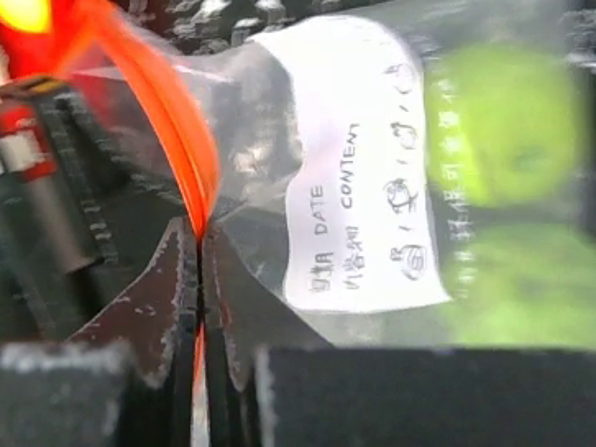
I need the width of the green fruit located at x=503, y=102. Round it.
=> The green fruit located at x=503, y=102: about 8 cm.
